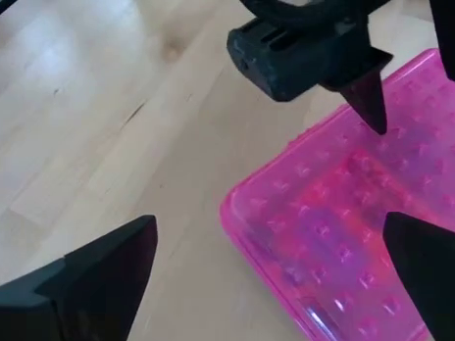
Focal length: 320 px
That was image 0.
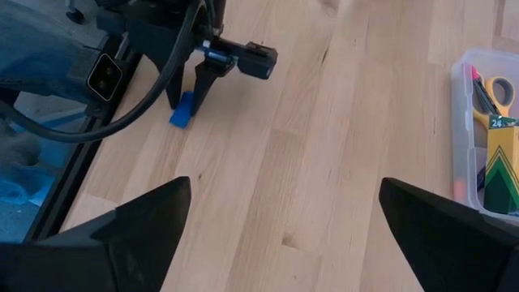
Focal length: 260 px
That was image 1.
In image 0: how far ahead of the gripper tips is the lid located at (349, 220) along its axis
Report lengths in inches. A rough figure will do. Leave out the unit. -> 4
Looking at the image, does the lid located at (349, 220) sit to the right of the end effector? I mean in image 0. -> yes
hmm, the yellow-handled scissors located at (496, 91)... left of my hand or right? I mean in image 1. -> right
